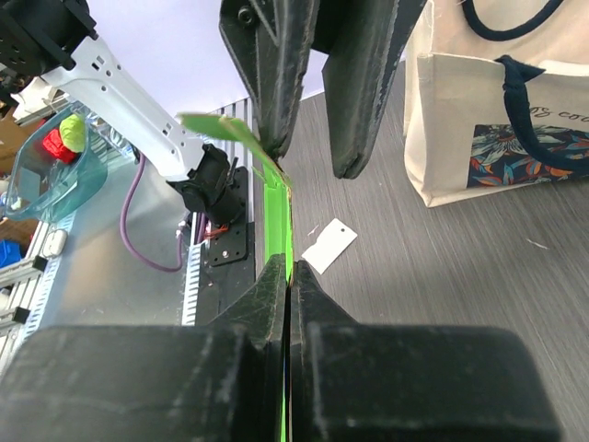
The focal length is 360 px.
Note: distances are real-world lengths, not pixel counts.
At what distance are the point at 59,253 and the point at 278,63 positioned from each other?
843 mm

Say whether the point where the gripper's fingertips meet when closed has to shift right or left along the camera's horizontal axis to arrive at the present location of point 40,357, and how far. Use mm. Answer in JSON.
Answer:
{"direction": "left", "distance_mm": 21}

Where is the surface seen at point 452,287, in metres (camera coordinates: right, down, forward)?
(0.190, 0.081, 0.435)

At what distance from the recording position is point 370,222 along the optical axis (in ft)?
1.727

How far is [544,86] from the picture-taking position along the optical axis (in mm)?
268

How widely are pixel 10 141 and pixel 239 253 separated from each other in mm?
2719

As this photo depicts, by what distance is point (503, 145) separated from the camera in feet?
1.279

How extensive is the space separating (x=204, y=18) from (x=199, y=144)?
31.5 cm

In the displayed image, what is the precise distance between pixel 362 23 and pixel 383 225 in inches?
15.93

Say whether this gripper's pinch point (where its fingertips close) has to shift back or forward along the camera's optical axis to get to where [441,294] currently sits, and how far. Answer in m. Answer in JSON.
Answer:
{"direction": "forward", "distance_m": 0.288}

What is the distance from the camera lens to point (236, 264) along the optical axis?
578mm

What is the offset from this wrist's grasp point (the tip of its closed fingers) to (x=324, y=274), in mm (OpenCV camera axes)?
(43, 59, 362)

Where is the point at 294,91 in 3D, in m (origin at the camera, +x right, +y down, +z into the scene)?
(0.000, -0.040, 0.112)

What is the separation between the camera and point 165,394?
0.031m

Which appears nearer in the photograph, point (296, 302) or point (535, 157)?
point (296, 302)

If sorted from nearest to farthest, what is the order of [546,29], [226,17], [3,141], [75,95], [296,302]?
[296,302] < [226,17] < [75,95] < [546,29] < [3,141]

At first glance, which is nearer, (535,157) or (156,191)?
(535,157)

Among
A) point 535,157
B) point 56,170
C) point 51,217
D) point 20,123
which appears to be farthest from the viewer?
point 20,123

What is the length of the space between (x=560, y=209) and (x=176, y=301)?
559mm

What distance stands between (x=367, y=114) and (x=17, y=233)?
264.7cm

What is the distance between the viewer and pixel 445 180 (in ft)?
1.502

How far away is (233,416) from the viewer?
37mm

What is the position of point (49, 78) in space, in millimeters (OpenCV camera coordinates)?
(-256, -147, 370)

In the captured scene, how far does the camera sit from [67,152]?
0.939 m

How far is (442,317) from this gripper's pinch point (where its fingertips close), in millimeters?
340

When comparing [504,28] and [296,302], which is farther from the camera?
[504,28]

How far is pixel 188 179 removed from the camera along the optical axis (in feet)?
1.645
